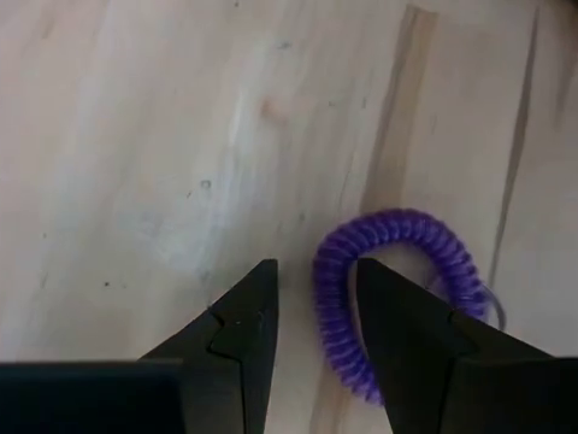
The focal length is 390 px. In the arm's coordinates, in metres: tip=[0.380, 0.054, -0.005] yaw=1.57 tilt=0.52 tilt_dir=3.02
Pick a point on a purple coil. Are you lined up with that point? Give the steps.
Purple coil: at (390, 227)
Going straight down, the gripper lands at: (326, 279)
Gap right in the picture: about 0.017 m
Gap up in the picture: about 0.014 m
Picture right, in the arm's axes = (cos(yaw), sin(yaw)) = (cos(1.57), sin(1.57)) = (0.001, 1.000)
Picture up, in the arm's axes = (-sin(yaw), cos(yaw)) = (-1.000, 0.001)
Move = gap right * picture right + gap up * picture up = 0.017 * (0.001, 1.000) + 0.014 * (-1.000, 0.001) = (-0.014, 0.017) m
Target = tip + move = (0.380, 0.054) + (-0.014, 0.017) = (0.366, 0.071) m
Distance to move = sqrt((-0.014)^2 + 0.017^2) = 0.022 m
Lined up (within 0.02 m)? 0.022 >= 0.02, so no
